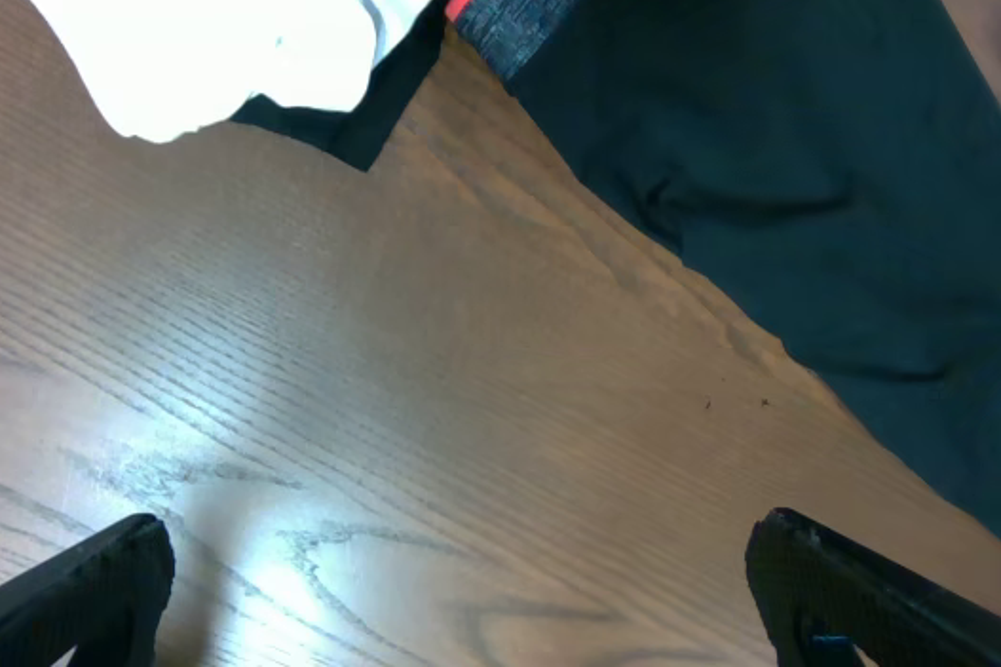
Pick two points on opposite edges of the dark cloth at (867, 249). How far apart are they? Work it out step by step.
True size ≈ 18.3 cm
Edges: (785, 343), (996, 106)
Apparent size = √((996 - 785)² + (343 - 106)²) = 317 px
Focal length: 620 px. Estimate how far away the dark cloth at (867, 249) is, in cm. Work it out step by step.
Distance from the camera = focal length × true size / apparent size = 620 × 18.3 / 317 = 35.8 cm
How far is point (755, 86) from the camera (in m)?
0.335
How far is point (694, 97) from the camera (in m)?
0.331
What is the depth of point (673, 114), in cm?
33.0
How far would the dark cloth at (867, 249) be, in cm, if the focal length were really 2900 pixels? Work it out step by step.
Distance from the camera = focal length × true size / apparent size = 2900 × 18.3 / 317 = 167.4 cm
